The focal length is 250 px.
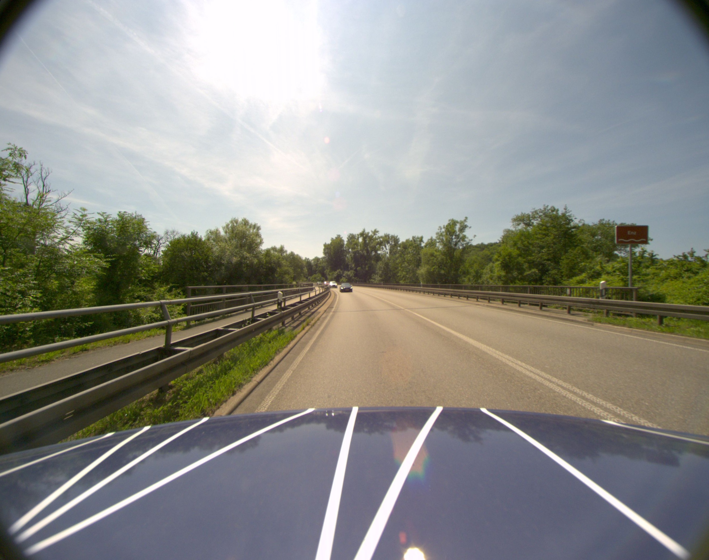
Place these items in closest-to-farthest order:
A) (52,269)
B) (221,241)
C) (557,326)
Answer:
(52,269)
(557,326)
(221,241)

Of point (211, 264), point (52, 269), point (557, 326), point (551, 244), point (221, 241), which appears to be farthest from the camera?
point (221, 241)

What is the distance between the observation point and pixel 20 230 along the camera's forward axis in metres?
6.52

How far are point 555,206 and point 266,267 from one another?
1468 inches

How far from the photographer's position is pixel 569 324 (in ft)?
26.5

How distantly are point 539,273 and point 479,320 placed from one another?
22.6 m

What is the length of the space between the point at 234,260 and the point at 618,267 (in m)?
36.7

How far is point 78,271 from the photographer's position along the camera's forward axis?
653cm

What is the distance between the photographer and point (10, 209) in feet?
20.5

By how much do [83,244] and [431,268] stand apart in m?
37.1

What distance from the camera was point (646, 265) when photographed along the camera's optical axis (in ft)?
36.1

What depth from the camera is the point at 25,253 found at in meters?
6.44

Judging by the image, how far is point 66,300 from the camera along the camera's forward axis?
6933 millimetres

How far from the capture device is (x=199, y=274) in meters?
34.0

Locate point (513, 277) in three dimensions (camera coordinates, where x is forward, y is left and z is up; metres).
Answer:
(25.09, -15.86, 0.57)

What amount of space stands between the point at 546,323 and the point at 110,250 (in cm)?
1550

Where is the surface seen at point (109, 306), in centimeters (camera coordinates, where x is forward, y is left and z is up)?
(889, 878, -86)

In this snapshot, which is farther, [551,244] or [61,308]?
[551,244]

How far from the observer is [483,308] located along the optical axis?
12902mm

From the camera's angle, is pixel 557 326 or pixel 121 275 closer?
pixel 557 326

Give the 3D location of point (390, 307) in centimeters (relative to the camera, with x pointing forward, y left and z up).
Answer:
(1525, -213, -150)

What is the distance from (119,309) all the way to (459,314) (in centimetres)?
1375
